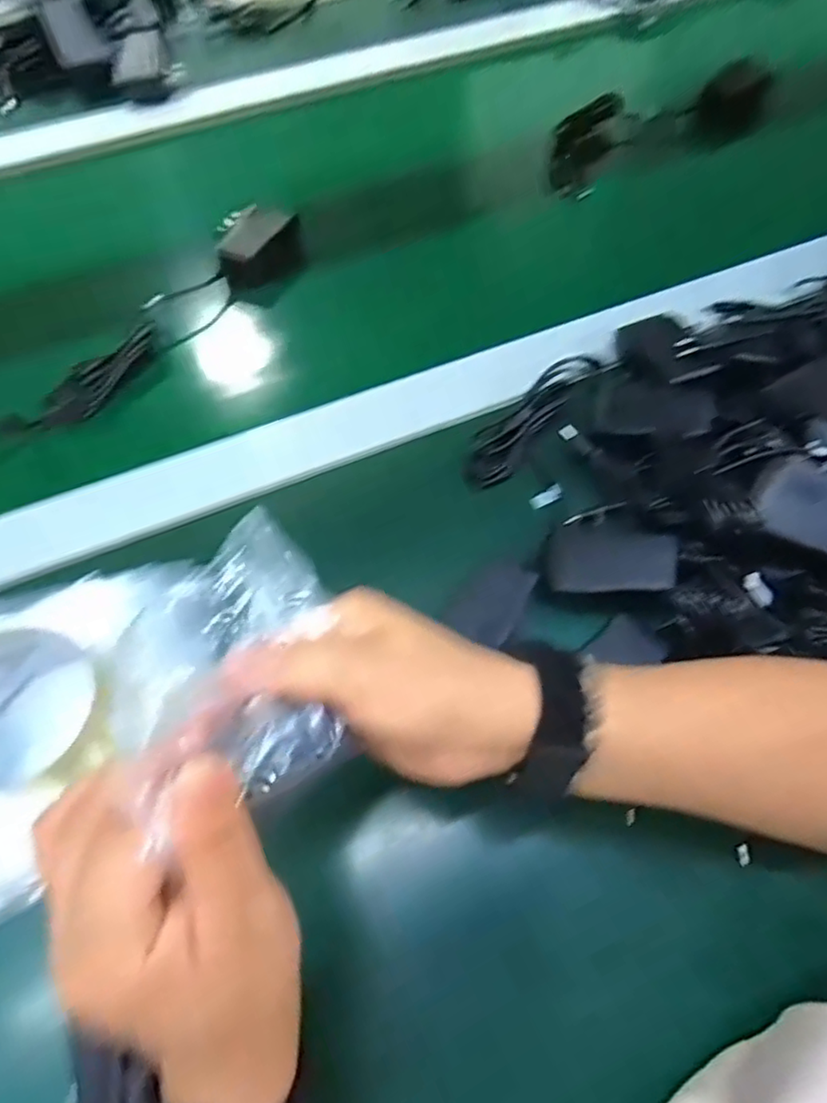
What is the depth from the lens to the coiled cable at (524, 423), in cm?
43.7
